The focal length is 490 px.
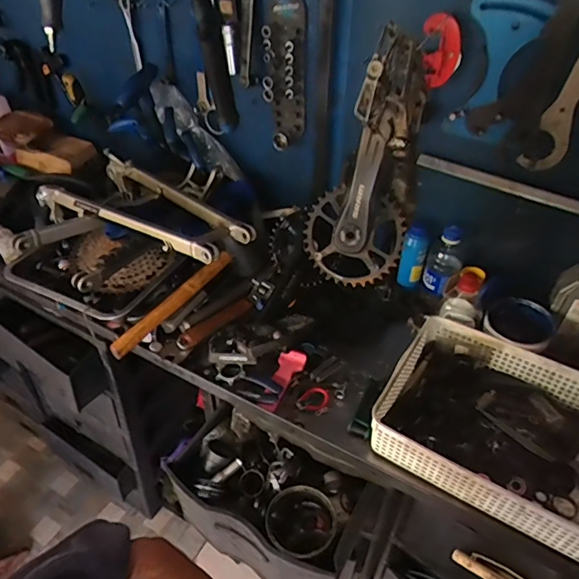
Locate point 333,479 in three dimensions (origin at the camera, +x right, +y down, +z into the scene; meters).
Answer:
(0.071, 0.312, 0.798)

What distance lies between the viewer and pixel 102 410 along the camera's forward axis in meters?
1.185

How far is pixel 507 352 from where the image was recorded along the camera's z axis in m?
0.760

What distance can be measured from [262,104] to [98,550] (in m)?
0.789

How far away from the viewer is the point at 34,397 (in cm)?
138.5

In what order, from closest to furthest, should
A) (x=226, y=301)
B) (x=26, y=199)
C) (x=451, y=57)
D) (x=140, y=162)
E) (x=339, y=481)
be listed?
(x=451, y=57) → (x=339, y=481) → (x=226, y=301) → (x=26, y=199) → (x=140, y=162)

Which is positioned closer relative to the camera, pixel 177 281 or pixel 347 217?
pixel 347 217

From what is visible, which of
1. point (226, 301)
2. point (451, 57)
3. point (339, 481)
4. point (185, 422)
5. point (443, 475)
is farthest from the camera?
point (185, 422)

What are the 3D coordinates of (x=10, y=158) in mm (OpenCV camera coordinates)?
(-734, -345, 1284)

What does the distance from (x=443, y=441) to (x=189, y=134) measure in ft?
2.441

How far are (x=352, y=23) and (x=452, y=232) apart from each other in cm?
38.0

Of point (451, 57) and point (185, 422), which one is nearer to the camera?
point (451, 57)

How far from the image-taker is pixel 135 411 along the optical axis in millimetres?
1189

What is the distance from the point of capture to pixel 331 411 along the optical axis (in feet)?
2.523

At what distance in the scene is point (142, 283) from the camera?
2.845ft

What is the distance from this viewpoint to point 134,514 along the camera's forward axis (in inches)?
58.71

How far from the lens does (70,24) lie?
1037 millimetres

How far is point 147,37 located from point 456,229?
708 mm

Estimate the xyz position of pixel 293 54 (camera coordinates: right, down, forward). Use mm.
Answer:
(7, -401, 832)

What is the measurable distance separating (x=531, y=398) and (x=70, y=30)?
1151 millimetres

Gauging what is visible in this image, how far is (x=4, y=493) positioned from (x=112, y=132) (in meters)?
1.197

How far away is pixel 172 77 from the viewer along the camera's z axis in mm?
997

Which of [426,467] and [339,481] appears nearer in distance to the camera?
[426,467]
